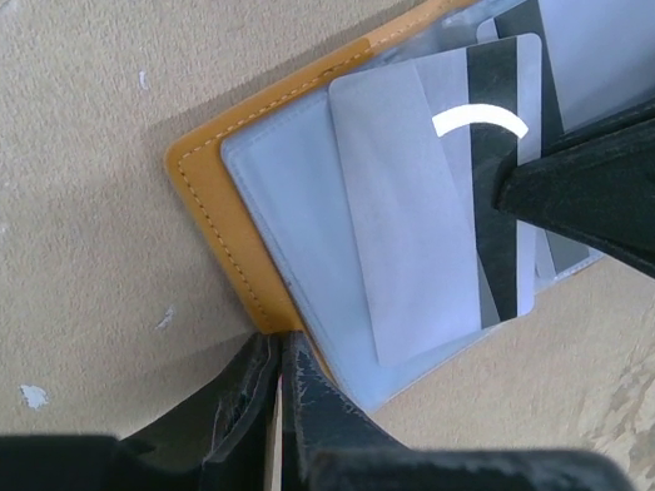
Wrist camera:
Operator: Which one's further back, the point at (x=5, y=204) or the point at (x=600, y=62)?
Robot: point at (x=600, y=62)
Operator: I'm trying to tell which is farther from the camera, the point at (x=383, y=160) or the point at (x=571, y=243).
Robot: point at (x=571, y=243)
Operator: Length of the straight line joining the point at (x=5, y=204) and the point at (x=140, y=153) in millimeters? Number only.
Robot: 31
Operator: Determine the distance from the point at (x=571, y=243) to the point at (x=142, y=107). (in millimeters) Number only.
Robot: 134
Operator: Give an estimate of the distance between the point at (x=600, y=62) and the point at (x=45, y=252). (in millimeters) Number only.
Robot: 156
